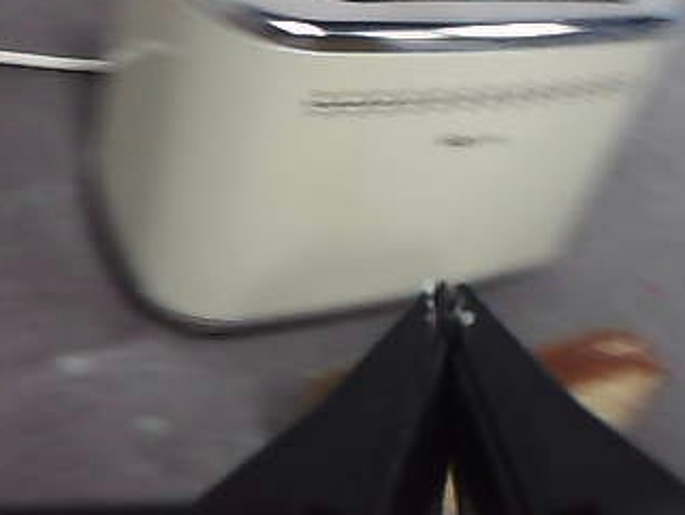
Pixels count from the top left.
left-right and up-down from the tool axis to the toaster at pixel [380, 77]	left: 26 mm / down: 43 mm
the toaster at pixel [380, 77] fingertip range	248 mm
